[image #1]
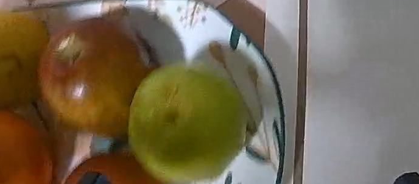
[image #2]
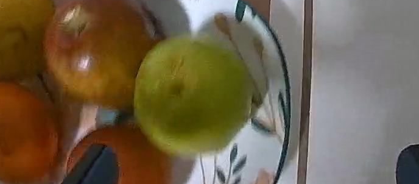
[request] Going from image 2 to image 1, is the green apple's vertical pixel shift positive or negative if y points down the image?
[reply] positive
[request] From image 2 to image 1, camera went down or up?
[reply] up
